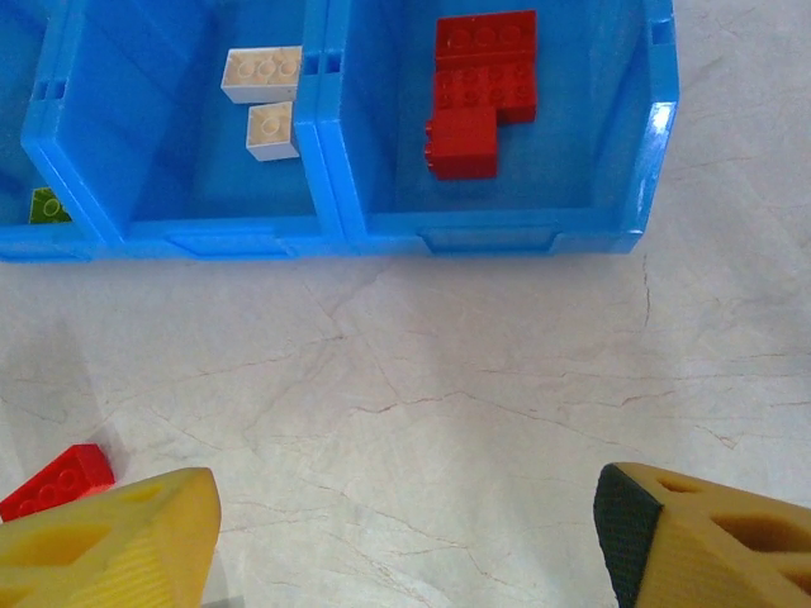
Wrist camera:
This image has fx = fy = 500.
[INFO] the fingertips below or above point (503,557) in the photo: above
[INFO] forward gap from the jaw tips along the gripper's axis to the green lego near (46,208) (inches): 11.2
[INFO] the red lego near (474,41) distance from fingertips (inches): 12.2
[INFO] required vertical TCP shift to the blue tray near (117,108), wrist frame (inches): 1.9 up
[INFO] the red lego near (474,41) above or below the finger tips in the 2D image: above
